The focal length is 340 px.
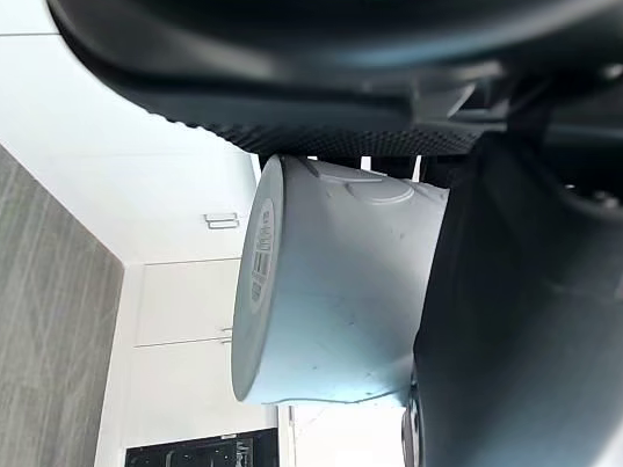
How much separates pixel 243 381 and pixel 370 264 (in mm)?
43

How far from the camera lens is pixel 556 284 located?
1.54 inches

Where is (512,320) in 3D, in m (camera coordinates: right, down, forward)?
(0.027, 0.012, 0.044)

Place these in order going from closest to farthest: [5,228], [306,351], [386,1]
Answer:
[386,1] < [306,351] < [5,228]

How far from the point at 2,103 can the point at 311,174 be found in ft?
4.702

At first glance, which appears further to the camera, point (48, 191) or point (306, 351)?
point (48, 191)

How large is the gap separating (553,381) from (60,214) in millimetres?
1843

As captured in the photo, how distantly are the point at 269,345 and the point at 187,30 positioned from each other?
0.178ft

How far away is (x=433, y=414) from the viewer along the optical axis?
5.9 centimetres

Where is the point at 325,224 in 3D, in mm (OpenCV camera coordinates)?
(3, -2, 72)

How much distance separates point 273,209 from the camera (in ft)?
0.257

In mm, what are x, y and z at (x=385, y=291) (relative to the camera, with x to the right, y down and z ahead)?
(16, 12, 71)

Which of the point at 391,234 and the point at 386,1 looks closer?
the point at 386,1

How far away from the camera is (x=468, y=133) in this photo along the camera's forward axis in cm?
5.8

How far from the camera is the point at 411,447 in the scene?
6.9 cm

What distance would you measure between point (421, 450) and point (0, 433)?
1564 mm

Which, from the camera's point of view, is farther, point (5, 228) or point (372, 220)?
point (5, 228)

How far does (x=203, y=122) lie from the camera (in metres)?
0.065

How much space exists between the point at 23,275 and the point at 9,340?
0.733 ft

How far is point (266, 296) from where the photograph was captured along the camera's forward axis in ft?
0.235

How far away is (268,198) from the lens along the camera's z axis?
0.283ft

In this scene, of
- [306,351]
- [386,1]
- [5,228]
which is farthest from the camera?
[5,228]

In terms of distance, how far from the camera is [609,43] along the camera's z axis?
0.129 ft
